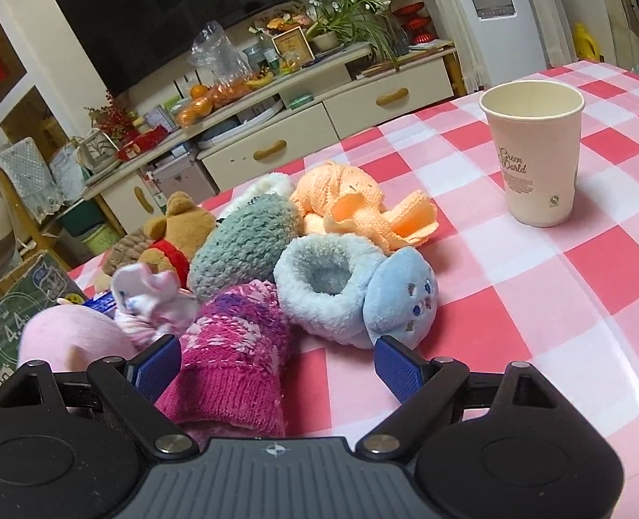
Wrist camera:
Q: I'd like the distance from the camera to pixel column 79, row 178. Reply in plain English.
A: Roughly 1.50 meters.
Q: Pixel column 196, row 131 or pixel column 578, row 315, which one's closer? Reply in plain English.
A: Going with pixel column 578, row 315.
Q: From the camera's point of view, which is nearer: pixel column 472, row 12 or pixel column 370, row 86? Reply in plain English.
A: pixel column 472, row 12
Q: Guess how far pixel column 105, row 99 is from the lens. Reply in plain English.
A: The depth is 1.39 meters.
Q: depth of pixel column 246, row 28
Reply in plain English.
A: It's 1.29 meters away.
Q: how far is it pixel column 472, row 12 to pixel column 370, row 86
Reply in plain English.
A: I'd say 0.50 meters.
